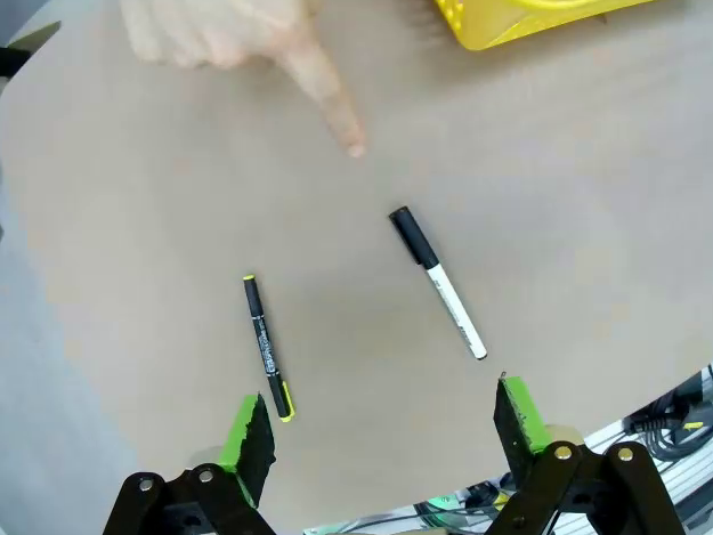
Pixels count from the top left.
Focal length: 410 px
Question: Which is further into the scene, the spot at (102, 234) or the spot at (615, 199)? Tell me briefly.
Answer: The spot at (102, 234), it's more distant.

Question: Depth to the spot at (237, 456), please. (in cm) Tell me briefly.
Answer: Somewhere near 10.3 cm.

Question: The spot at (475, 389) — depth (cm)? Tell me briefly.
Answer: The camera is 33.4 cm from the spot at (475, 389).

